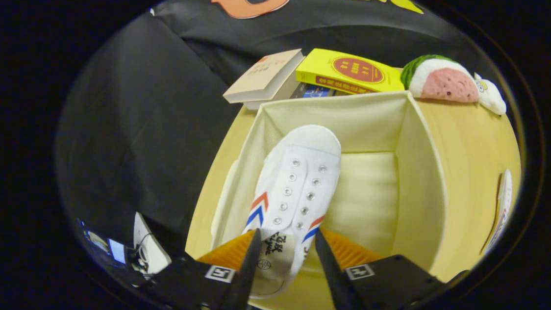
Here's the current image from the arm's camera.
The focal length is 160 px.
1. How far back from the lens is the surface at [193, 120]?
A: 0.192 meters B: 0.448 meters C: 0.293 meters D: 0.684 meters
D: 0.684 meters
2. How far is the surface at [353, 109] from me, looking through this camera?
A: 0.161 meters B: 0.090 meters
A: 0.161 meters
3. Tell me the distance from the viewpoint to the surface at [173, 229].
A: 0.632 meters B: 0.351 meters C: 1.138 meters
A: 0.632 meters
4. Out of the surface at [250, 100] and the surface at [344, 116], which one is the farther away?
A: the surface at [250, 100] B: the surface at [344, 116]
A: the surface at [250, 100]
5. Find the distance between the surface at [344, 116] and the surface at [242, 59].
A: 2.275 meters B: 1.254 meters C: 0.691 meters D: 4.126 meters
C: 0.691 meters
